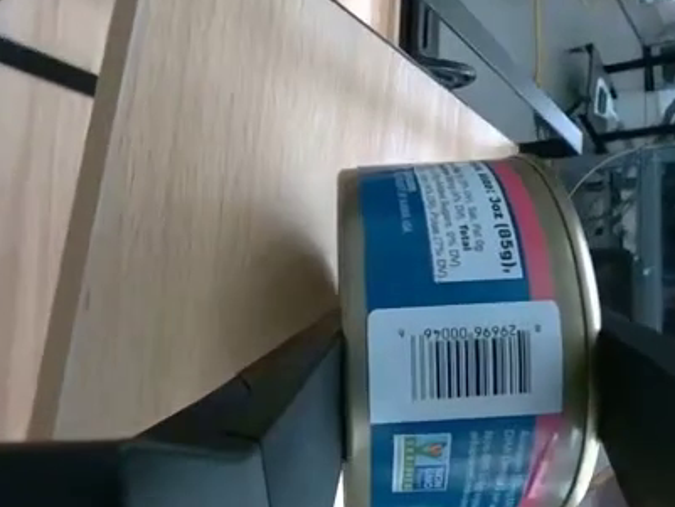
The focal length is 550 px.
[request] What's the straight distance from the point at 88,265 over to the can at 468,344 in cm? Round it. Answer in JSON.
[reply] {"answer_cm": 8}
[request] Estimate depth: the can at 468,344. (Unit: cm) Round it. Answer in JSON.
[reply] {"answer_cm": 9}
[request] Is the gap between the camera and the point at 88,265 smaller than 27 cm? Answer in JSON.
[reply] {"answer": true}
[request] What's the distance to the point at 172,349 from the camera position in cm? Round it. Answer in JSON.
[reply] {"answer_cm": 13}
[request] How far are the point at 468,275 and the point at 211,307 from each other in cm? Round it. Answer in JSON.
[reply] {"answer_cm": 7}
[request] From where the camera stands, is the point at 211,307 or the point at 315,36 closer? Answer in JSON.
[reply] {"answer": "point at 211,307"}
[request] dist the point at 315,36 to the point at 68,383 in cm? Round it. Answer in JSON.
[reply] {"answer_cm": 12}
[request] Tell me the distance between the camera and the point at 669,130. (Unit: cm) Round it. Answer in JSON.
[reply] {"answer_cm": 192}
